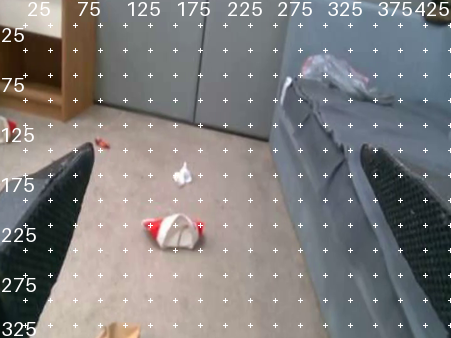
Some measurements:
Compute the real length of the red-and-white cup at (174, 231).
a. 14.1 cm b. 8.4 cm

a

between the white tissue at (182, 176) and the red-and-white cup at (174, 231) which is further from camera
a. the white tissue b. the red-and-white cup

a

